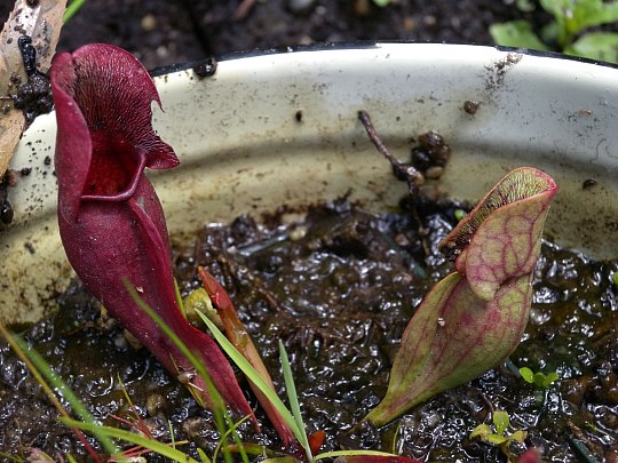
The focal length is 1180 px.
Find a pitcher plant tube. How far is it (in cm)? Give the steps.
Pixel: (124, 206)
Edge pixels: (76, 52), (206, 401)
Apparent size = sqrt((206 - 76)**2 + (401 - 52)**2) = 372 px
True size ~ 11.5 cm
Depth = focal length * true size / apparent size = 1180 * 11.5 / 372 = 36.5 cm
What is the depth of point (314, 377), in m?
0.410
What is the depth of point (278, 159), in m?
0.443
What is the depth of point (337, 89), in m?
0.423
